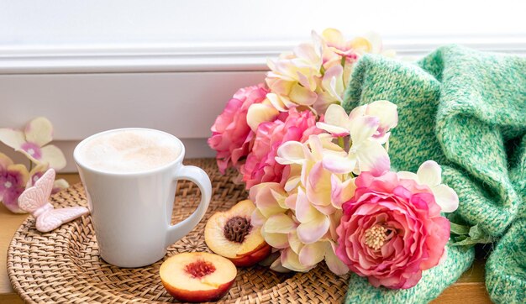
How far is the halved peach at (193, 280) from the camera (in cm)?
90.7
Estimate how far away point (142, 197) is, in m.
0.923
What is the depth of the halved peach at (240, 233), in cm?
96.5
